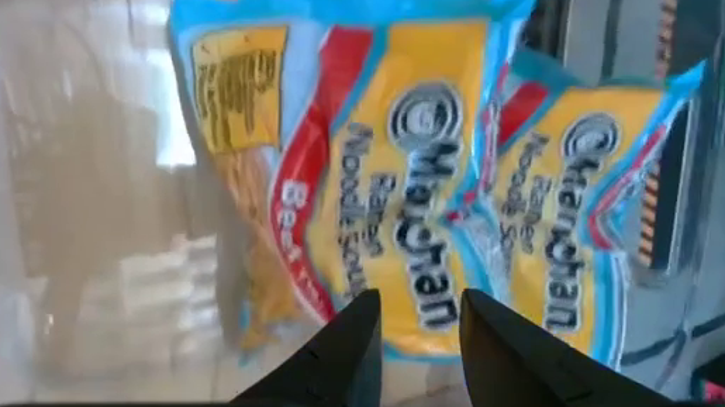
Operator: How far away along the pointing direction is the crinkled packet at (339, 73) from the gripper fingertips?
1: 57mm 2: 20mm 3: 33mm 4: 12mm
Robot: 1
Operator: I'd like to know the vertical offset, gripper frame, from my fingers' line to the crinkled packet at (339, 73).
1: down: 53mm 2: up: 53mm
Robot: 2
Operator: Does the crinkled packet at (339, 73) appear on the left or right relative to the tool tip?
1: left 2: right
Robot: 1
